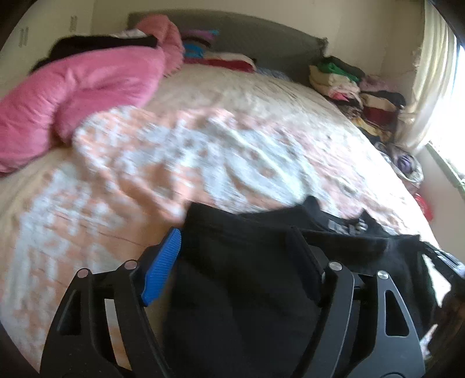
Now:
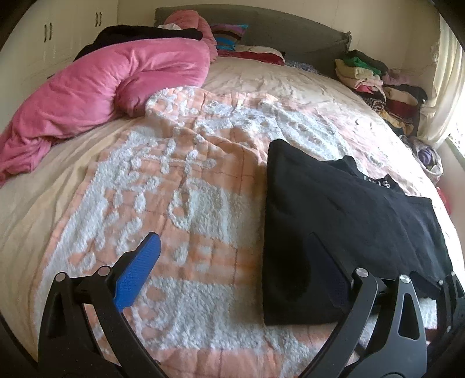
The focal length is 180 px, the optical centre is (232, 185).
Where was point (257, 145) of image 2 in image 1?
[179, 192]
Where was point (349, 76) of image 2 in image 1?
[323, 83]
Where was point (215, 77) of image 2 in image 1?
[169, 90]
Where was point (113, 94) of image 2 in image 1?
[50, 120]
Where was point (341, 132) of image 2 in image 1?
[306, 154]
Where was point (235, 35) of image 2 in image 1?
[205, 42]
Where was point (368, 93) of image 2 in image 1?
[343, 100]
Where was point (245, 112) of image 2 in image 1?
[185, 136]
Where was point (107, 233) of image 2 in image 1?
[32, 298]
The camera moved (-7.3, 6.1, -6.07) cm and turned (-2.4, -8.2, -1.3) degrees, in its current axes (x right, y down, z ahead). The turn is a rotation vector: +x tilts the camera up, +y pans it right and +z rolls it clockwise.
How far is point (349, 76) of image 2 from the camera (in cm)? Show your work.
In image 1: (323, 83)
Lens distortion: too large to triangulate
Depth by eye ≈ 111.6 cm
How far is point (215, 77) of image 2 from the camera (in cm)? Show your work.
In image 1: (169, 90)
Lens distortion: too large to triangulate
Depth by eye ≈ 64.7 cm
